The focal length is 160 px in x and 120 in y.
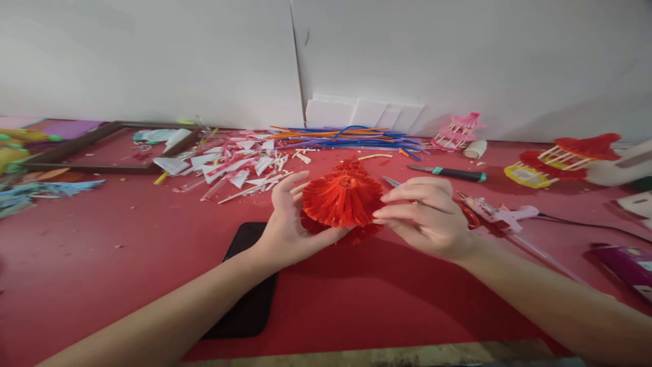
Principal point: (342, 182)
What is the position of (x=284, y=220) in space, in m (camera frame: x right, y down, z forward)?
(-0.062, 0.054, 0.172)

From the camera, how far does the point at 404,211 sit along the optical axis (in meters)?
0.151

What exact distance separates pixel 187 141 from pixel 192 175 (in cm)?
14.6

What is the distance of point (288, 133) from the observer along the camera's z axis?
428mm

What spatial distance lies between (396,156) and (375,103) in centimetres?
18.8

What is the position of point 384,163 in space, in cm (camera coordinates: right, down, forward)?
(10.8, -6.6, 42.2)

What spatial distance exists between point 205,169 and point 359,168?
12.93 inches

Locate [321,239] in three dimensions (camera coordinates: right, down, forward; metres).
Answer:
(-0.024, 0.082, 0.175)

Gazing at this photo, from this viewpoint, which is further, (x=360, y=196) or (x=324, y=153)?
(x=324, y=153)

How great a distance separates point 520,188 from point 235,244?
0.623 m

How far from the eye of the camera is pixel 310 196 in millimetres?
183

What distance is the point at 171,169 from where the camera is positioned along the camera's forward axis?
329 millimetres

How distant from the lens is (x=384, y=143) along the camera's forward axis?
1.530 ft

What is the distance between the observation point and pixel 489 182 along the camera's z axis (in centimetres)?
40.3

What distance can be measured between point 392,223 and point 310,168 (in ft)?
0.881

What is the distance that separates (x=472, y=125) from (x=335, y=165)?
0.376 meters

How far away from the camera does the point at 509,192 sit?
38.6 centimetres

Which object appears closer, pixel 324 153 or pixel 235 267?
pixel 235 267

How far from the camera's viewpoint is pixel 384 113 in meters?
0.442

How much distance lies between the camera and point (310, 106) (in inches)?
16.43
